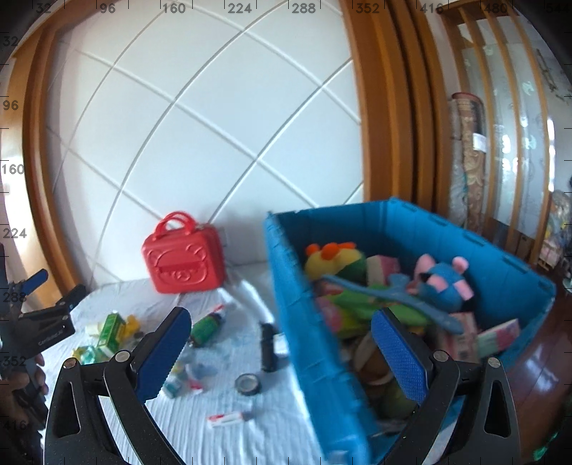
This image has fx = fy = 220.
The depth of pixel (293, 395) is 390 mm.
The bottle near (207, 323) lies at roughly 563 mm from the camera.
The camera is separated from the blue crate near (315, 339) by 194 mm.
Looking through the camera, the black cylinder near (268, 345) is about 500 mm away.
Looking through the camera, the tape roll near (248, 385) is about 410 mm away.
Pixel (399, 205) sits 566 mm from the camera.
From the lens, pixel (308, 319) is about 218 mm away.
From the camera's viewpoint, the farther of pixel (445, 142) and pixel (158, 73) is pixel (445, 142).
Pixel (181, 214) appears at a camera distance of 722 mm.
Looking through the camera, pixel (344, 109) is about 770 mm away.
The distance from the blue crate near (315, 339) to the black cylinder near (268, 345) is 350 mm.
